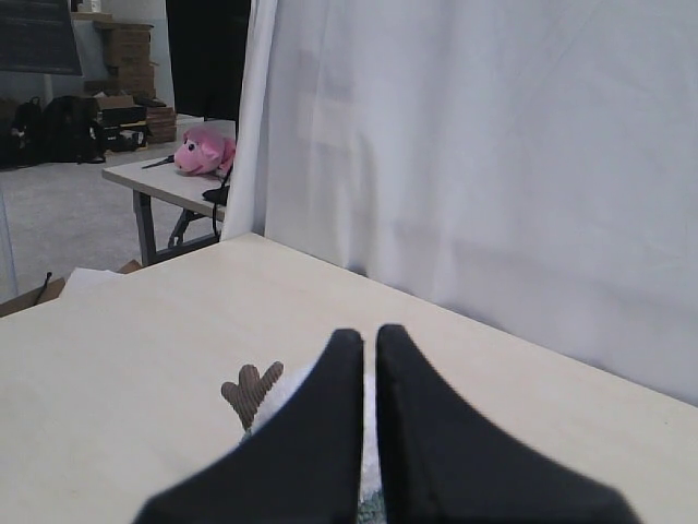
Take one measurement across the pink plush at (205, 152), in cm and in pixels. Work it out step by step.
Real size ≈ 11.2 cm
Edge pixels: (196, 173), (216, 131)
Size in the image = √((216 - 196)² + (173 - 131)²) = 47 px
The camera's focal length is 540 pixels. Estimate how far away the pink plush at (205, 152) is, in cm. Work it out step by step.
Distance = focal length · real size / size in the image = 540 · 11.2 / 47 = 128.7 cm
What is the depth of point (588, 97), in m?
0.664
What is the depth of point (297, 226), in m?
0.979
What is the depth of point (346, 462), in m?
0.066
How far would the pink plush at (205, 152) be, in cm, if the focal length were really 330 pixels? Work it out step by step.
Distance = focal length · real size / size in the image = 330 · 11.2 / 47 = 78.6 cm
